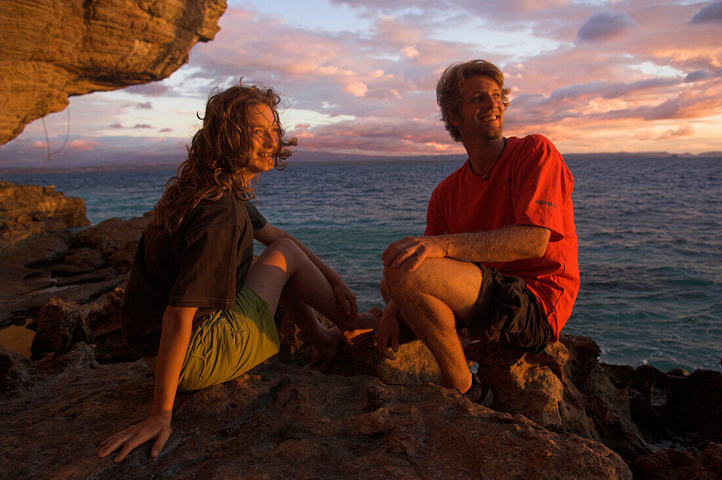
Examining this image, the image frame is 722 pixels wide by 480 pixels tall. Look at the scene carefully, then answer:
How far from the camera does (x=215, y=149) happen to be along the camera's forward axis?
2.03m

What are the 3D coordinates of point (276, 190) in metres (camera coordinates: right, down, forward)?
(-6.48, -3.75, 31.50)

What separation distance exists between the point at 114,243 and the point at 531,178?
369 inches

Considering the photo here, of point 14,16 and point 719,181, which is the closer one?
point 14,16

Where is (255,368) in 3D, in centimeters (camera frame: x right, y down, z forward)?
(-64, 77, 250)

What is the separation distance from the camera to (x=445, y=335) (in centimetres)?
221

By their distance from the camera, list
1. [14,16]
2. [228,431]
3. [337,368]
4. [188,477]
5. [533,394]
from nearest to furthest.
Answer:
[188,477]
[228,431]
[533,394]
[337,368]
[14,16]

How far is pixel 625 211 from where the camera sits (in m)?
16.0

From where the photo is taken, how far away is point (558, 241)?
2.40m

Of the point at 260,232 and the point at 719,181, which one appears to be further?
the point at 719,181

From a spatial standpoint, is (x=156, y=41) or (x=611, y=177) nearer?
(x=156, y=41)

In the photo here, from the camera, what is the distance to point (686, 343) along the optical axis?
5094 mm

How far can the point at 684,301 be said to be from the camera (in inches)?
250

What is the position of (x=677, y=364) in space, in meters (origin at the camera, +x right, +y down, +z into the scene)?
(3.56, 1.40, 4.65)

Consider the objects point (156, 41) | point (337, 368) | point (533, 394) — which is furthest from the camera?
point (156, 41)

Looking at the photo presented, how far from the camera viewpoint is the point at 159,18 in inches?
444

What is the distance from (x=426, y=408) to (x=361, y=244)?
8.91 m

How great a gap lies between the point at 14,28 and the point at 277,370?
425 inches

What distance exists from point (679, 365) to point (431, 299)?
420 centimetres

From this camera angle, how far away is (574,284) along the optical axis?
2.42 metres

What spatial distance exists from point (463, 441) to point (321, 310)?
1.30m

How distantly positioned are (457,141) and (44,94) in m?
12.1

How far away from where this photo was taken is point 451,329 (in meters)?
2.21
